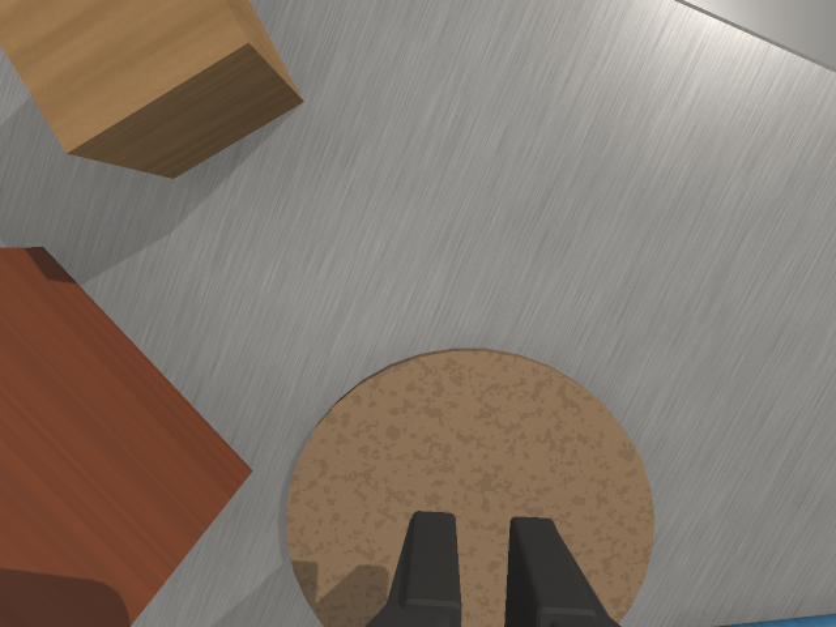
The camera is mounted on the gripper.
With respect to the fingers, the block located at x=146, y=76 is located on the left.
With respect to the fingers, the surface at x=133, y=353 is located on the left.
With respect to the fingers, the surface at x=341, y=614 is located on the left.
